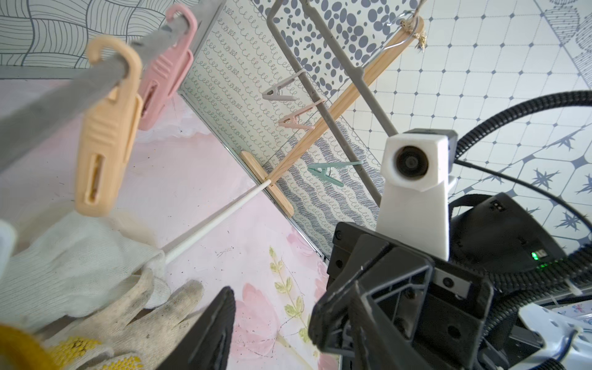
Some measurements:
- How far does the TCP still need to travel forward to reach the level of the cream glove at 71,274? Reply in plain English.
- In the gripper's forward direction, the gap from the tips to the cream glove at 71,274 measures 3.3 inches.
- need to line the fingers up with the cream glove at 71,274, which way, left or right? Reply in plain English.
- For alignment with the cream glove at 71,274, the direction of travel is left.
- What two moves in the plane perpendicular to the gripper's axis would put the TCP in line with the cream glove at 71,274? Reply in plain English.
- In the gripper's own frame, pointing the fingers straight at the cream glove at 71,274 calls for a shift of 8.8 inches left and 3.4 inches down.
